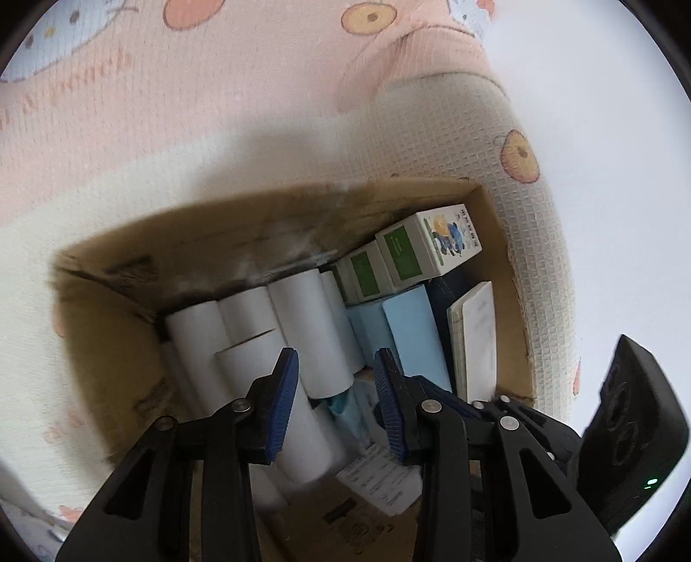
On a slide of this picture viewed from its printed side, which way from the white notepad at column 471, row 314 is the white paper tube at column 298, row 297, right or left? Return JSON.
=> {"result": "left"}
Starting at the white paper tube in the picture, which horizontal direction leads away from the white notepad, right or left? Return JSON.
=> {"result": "left"}
